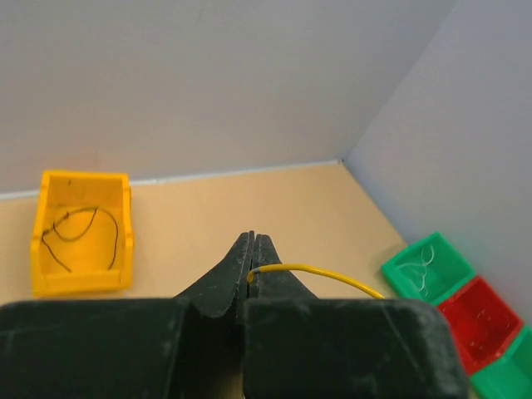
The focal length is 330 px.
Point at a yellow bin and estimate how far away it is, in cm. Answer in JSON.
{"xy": [81, 240], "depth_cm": 51.0}
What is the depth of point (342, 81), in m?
0.69
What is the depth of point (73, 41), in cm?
39.5
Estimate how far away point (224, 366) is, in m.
0.06
